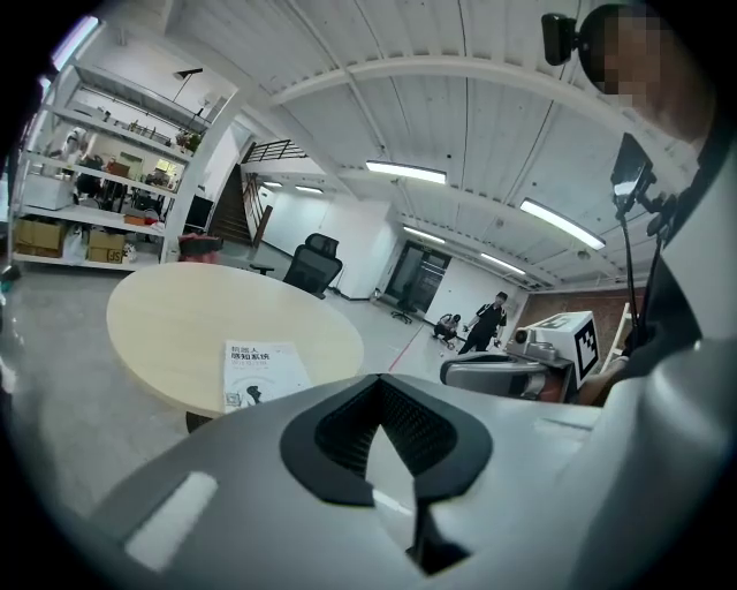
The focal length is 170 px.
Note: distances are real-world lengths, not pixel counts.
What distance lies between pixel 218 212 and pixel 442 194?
5.871m

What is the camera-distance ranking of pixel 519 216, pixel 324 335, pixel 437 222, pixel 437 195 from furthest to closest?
pixel 437 222
pixel 437 195
pixel 519 216
pixel 324 335

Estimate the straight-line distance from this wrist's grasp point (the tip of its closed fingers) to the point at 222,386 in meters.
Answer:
0.343

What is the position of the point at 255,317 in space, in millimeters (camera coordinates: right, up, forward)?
(-414, -84, 545)

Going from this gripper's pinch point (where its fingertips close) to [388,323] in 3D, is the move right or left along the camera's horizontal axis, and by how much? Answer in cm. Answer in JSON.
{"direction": "right", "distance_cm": 39.2}

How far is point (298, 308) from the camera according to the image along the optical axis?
2.679 ft

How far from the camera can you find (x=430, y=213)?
13.098ft

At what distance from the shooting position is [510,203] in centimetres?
209.8

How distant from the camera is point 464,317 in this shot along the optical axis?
16.451 ft

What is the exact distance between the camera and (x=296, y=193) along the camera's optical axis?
5.003 m

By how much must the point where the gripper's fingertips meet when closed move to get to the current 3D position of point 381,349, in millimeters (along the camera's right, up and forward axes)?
(137, -805, 2473)

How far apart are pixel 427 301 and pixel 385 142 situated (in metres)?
4.266

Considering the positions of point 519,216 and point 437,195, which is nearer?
point 519,216

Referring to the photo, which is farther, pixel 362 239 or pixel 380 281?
pixel 380 281

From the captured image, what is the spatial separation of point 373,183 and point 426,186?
4.728ft

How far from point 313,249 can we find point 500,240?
13.400 ft

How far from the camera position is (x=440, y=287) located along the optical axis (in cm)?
514.9

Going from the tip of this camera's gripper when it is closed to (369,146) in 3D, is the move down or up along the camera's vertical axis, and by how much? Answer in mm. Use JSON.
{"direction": "up", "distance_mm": 2484}

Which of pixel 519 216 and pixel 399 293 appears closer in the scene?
pixel 519 216

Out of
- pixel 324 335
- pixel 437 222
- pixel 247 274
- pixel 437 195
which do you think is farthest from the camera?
pixel 437 222

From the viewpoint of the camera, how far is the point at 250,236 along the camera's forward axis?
4.630 metres

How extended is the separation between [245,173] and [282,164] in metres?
2.284

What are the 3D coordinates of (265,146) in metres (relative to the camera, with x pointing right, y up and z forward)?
(-4.223, 5.815, 5.006)

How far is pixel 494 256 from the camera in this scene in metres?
3.761

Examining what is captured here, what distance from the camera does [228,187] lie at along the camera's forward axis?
4452mm

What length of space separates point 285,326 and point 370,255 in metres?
4.108

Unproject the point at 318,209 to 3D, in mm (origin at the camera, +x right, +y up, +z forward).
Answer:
(-1617, 2544, 4805)
